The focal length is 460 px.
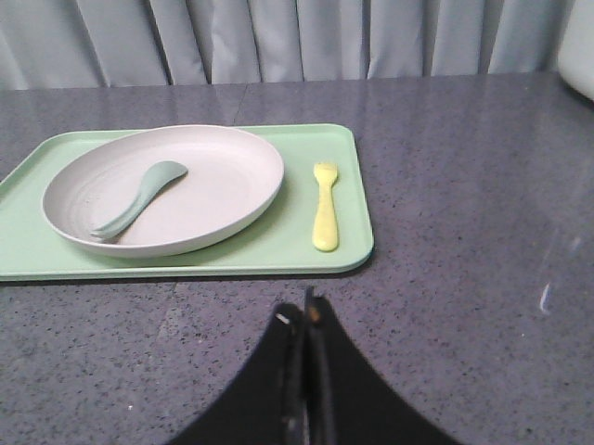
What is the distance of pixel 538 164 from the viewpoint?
0.494 m

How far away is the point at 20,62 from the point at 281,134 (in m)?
0.491

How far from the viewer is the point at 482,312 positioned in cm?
32.7

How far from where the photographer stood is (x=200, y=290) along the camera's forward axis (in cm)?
35.9

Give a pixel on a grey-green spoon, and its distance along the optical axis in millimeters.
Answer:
[140,197], 451 millimeters

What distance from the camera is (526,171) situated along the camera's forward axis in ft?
1.581

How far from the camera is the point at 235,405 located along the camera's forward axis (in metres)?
0.071

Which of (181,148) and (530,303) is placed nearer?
(530,303)

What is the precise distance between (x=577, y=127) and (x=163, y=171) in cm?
49.2

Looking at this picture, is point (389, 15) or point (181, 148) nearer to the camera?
point (181, 148)

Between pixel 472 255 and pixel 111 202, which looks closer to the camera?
pixel 472 255

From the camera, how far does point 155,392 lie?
0.286 metres

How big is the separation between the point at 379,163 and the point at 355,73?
29.6 cm

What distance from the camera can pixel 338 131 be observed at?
567 mm

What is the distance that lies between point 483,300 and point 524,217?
12.3cm

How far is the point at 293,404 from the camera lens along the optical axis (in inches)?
2.88

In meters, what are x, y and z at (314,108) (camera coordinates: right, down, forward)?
(0.029, -0.148, 0.656)

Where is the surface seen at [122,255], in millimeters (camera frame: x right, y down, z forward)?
(-136, 35, 366)

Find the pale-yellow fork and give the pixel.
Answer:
(324, 207)
